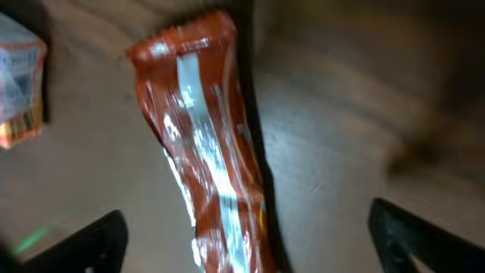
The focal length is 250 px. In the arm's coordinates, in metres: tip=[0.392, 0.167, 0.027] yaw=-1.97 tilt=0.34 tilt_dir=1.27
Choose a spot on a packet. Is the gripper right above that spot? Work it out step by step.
Packet: pixel (206, 144)
Spot straight below the gripper: (264, 174)
Offset right in the picture ≈ -0.019 m
Offset up in the picture ≈ 0.025 m
Picture right, in the arm's axes = (cos(yaw), sin(yaw)) = (cos(-1.97), sin(-1.97)) = (-0.389, -0.921)
Picture up, in the arm's axes = (-sin(yaw), cos(yaw)) = (0.921, -0.389)
Move = offset right × picture right + offset up × picture up = -0.019 × (-0.389, -0.921) + 0.025 × (0.921, -0.389) = (0.030, 0.008) m
Target = tip + move = (0.392, 0.167) + (0.030, 0.008) = (0.422, 0.175) m
Distance to move = √(0.030² + 0.008²) = 0.031 m
Lined up (within 0.02 m)? 0.031 ≥ 0.02, so no
